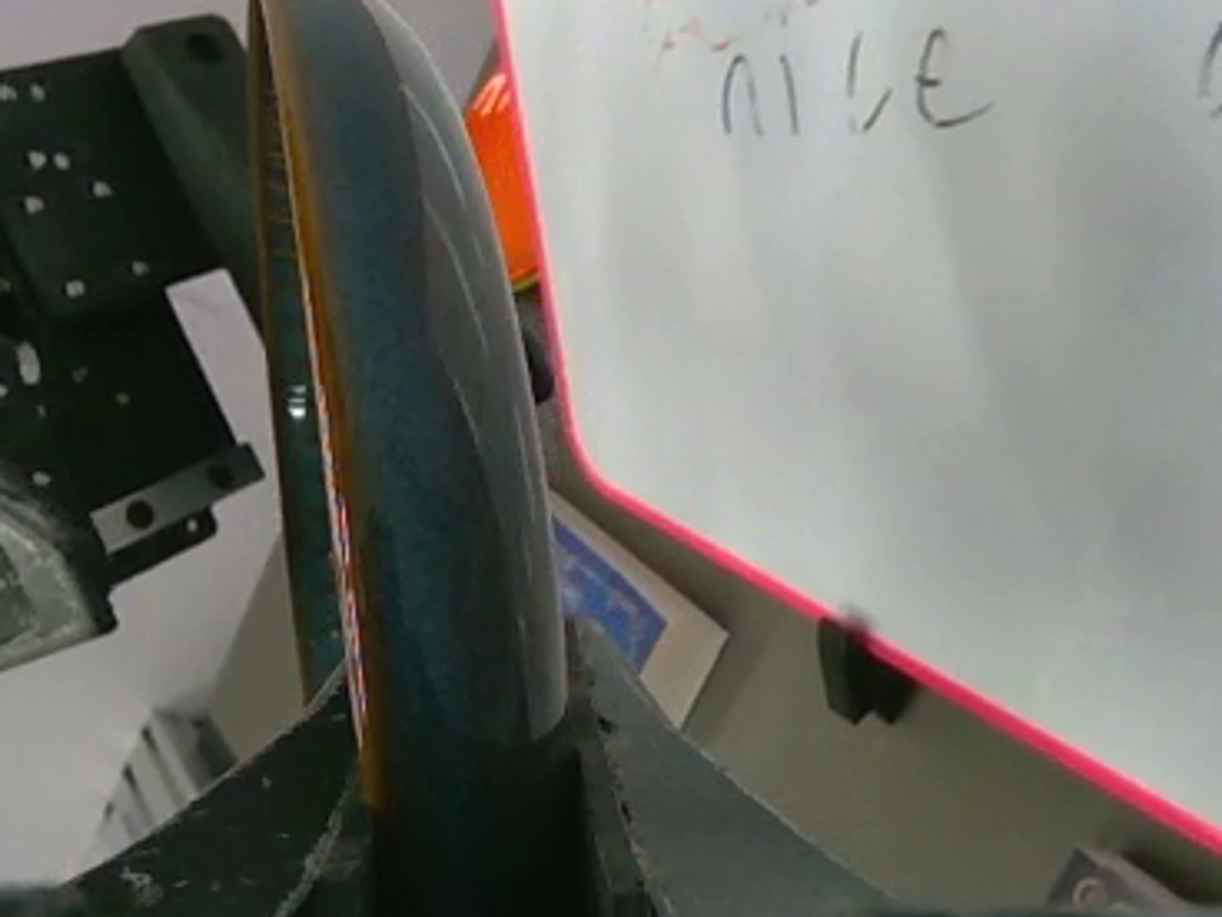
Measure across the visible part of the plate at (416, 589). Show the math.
Actual size ≈ 1.6 cm
Opposite edges: (337, 564), (547, 531)
Size in the image = √((547 − 337)² + (564 − 531)²) = 213 px
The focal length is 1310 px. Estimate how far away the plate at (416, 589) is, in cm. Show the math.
Distance from the camera = focal length × actual size / size in the image = 1310 × 1.6 / 213 = 9.8 cm
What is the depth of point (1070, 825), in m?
0.333
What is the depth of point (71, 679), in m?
0.842
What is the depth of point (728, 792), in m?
0.094
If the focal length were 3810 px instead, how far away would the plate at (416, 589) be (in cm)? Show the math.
Distance from the camera = focal length × actual size / size in the image = 3810 × 1.6 / 213 = 28.6 cm
